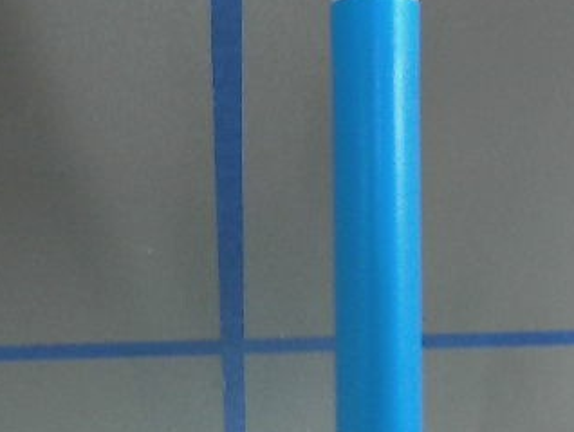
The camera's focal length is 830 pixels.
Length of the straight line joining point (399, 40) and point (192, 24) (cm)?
16.4 cm.
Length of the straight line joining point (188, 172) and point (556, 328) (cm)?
18.3 cm.
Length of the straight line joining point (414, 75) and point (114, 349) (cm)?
27.3 cm.
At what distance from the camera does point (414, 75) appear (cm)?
11.9 cm.
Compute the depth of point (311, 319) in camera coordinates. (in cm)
35.9 cm.
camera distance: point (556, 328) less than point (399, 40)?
No.
